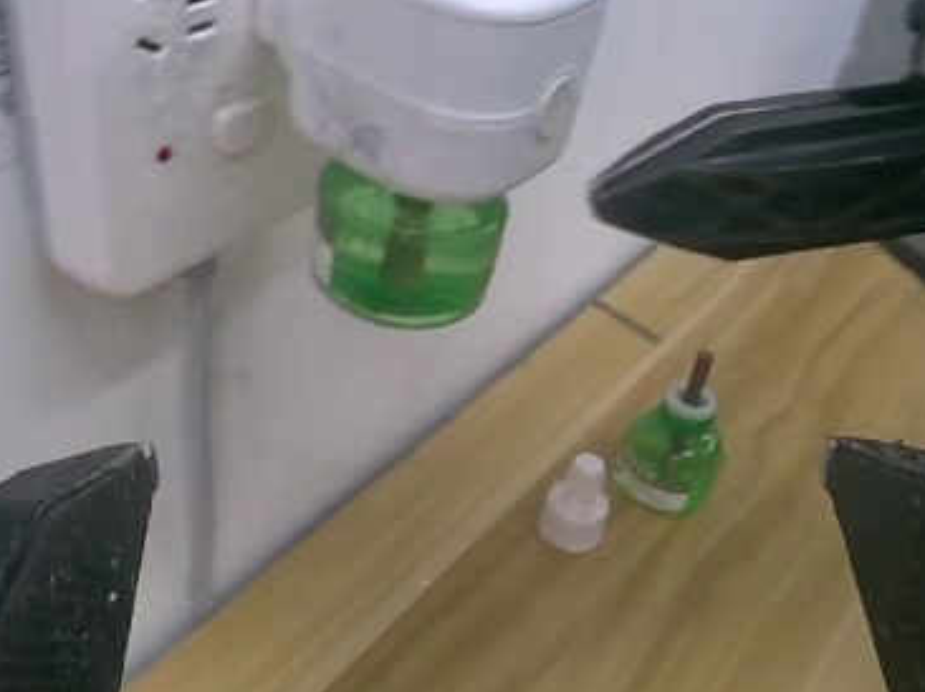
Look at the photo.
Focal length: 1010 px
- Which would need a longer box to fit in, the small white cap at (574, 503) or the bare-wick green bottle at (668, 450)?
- The bare-wick green bottle
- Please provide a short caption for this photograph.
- Robot gripper near a plug-in liquid vaporiser and refill
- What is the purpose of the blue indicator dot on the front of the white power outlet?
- The dot is red, not blue; its purpose is not shown.
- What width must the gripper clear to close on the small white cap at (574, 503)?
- 26 millimetres
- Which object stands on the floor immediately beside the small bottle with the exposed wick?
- A small white cap
